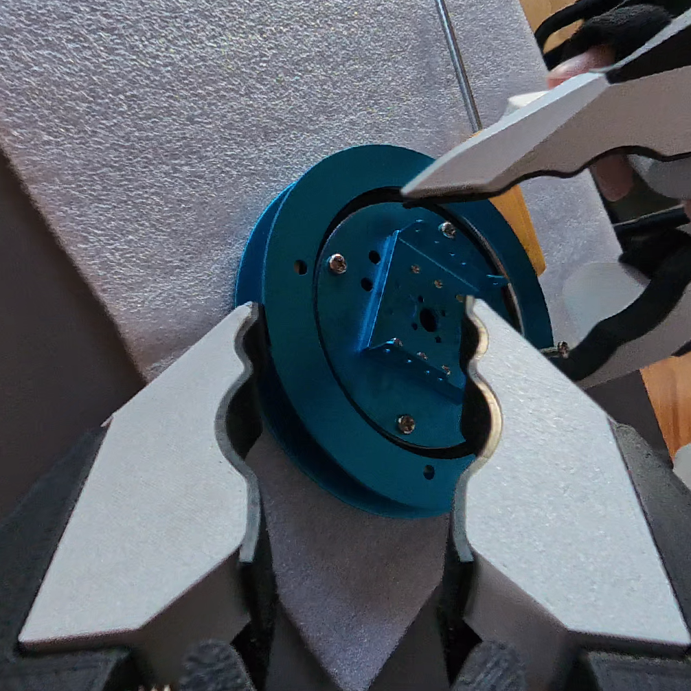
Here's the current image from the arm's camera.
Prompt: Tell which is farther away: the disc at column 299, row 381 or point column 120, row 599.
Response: the disc at column 299, row 381

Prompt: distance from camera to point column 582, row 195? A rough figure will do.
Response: 13 in

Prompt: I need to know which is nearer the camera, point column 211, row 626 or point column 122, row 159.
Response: point column 211, row 626

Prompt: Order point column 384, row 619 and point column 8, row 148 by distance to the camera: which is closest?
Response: point column 8, row 148

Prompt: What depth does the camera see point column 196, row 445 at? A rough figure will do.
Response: 4 in

